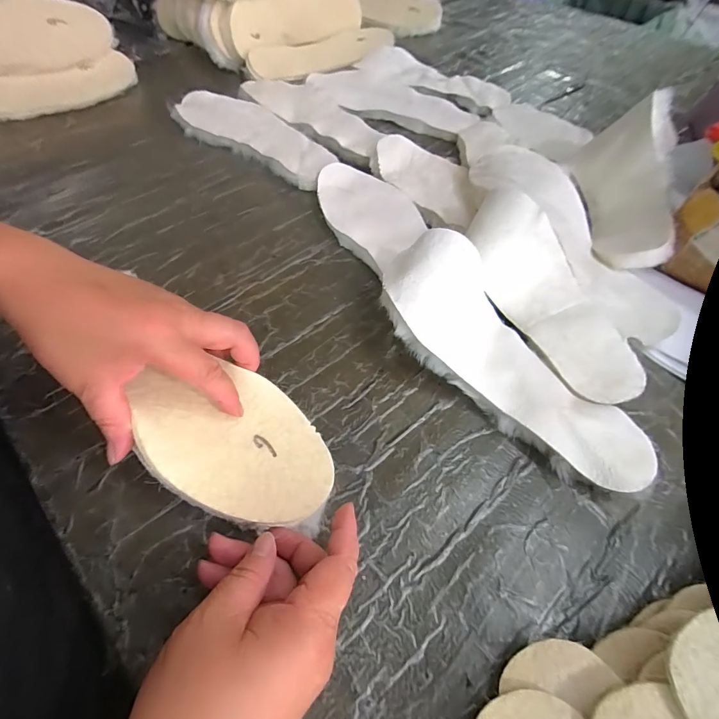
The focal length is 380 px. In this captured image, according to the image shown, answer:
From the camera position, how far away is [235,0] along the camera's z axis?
22.62 inches

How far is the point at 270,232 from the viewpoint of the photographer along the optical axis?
424mm

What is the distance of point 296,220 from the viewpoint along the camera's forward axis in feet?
1.432

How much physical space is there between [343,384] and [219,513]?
0.435ft

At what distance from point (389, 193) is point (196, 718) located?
456 millimetres

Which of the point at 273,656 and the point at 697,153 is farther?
the point at 697,153

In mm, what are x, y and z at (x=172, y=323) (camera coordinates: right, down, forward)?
(-113, -21, 229)

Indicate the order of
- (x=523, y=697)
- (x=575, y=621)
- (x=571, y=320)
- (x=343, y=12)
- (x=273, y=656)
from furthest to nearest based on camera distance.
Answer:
1. (x=343, y=12)
2. (x=571, y=320)
3. (x=575, y=621)
4. (x=523, y=697)
5. (x=273, y=656)

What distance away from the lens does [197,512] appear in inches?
10.04

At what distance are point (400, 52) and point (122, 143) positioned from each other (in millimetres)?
468

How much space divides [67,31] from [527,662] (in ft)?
2.877

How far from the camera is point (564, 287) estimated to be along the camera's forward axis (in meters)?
0.346

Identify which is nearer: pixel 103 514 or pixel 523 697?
pixel 523 697

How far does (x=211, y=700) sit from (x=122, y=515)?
0.481 feet

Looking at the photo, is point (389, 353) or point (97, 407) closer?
point (97, 407)

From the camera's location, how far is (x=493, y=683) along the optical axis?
0.205 m

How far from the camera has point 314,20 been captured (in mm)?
662

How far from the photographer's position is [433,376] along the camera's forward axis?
321 millimetres

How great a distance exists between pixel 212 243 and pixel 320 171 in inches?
6.23

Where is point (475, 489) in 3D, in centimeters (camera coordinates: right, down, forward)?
(8.2, 9.2, 27.0)

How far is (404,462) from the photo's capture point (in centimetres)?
27.9

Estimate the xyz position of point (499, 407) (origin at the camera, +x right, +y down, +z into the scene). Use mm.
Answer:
(106, 36, 289)

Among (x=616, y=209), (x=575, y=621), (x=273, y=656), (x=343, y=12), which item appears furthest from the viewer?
(x=343, y=12)
